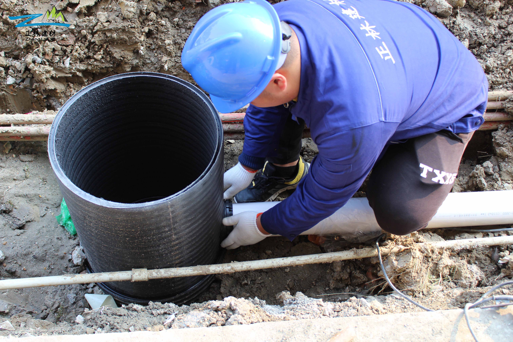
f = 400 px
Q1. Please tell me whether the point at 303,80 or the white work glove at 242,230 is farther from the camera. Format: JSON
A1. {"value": "white work glove at 242,230"}

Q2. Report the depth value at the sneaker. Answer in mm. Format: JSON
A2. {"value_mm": 1318}

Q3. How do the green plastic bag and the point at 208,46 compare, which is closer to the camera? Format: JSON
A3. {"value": "point at 208,46"}

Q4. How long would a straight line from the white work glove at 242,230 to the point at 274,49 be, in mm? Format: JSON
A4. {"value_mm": 523}

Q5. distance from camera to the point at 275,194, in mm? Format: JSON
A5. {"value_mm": 1359}

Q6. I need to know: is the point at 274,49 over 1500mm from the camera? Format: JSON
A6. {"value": false}

